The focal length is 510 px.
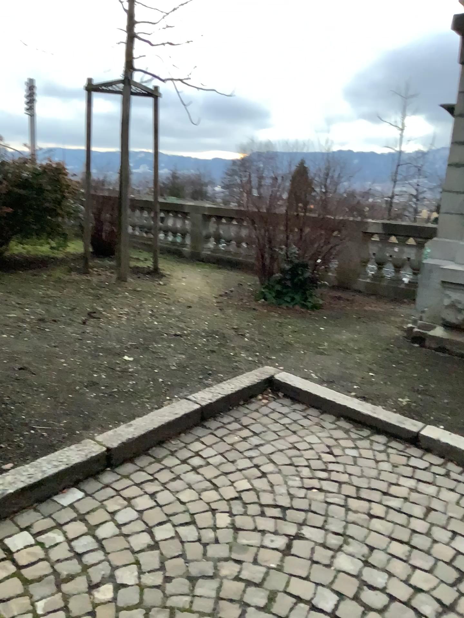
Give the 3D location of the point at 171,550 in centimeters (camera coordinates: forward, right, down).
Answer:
(207, -24, 101)

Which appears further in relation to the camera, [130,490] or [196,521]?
[130,490]

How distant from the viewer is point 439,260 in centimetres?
470

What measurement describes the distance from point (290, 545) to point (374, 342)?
2.68 metres

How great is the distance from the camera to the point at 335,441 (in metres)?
3.01

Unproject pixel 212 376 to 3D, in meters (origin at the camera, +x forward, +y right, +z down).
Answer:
(3.61, -0.13, 0.53)

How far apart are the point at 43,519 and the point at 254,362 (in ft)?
6.75

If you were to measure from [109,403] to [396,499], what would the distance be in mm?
1693

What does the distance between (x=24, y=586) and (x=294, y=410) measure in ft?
6.46

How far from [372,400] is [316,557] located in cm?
150

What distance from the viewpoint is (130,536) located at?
2135 millimetres

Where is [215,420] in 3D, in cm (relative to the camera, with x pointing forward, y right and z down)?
(319, -10, 74)

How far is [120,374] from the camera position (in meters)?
3.48

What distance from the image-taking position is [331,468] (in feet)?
8.96

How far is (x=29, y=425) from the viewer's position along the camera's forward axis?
2.77 metres

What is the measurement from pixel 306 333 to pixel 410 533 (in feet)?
8.31

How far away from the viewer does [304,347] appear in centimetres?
433

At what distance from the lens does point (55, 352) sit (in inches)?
146

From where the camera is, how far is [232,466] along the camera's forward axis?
271 centimetres
